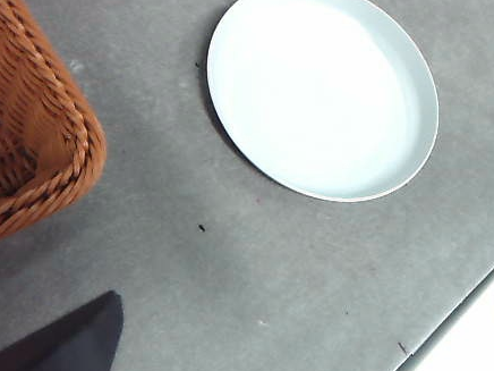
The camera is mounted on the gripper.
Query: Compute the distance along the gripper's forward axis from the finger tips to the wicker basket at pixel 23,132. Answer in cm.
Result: 18.9 centimetres
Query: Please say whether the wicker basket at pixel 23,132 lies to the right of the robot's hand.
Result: no
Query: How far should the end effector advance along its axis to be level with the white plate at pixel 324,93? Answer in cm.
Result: 29.8 centimetres
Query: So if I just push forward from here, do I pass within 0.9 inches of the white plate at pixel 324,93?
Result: yes
